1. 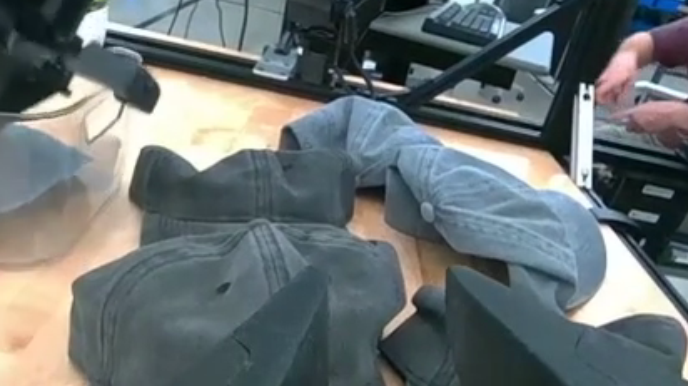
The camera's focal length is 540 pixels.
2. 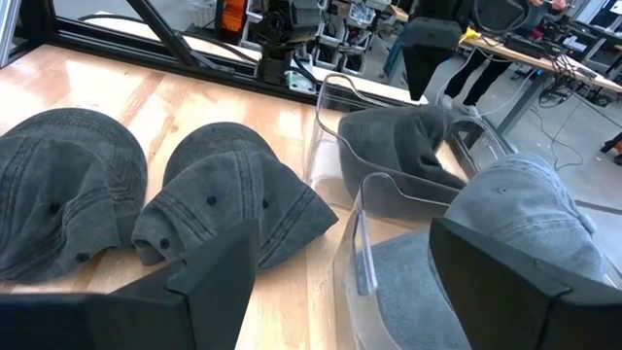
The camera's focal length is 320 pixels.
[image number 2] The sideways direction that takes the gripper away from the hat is right.
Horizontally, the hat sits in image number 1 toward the right.
